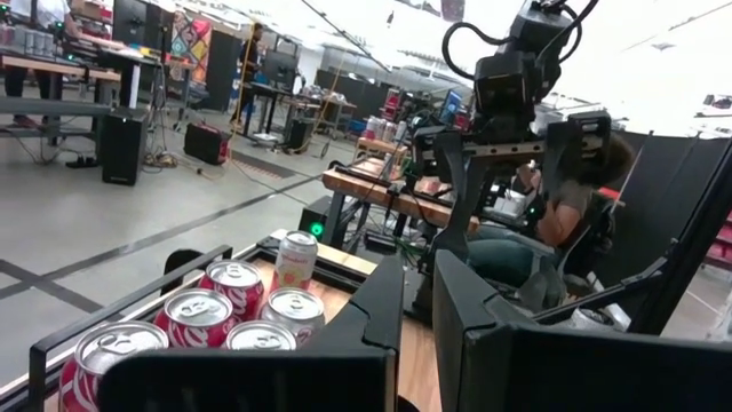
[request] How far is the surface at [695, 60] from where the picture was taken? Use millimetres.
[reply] 3772 millimetres
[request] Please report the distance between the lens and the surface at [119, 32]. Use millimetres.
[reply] 3755 millimetres
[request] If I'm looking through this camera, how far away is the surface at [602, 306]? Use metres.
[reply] 0.649 metres
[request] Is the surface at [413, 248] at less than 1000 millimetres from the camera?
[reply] no
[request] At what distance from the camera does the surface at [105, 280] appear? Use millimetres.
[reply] 1954 millimetres
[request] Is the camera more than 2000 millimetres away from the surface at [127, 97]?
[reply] yes
